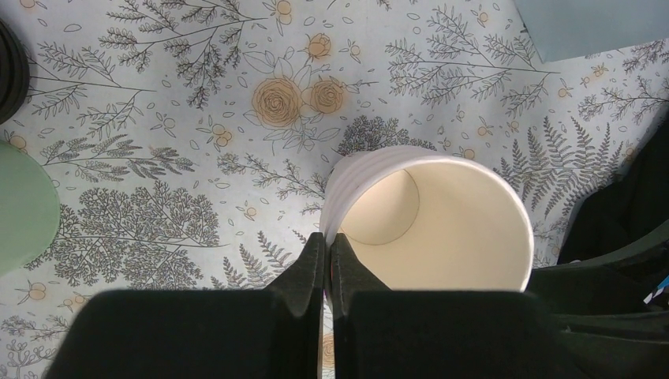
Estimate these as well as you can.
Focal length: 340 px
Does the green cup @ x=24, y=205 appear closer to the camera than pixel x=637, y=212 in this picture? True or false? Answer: True.
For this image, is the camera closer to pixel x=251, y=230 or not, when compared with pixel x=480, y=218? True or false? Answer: False.
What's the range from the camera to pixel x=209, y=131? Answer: Approx. 269 mm.
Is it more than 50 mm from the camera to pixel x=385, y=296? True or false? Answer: False.
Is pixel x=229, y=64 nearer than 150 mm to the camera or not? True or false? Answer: False.
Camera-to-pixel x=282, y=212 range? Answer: Approx. 293 mm.
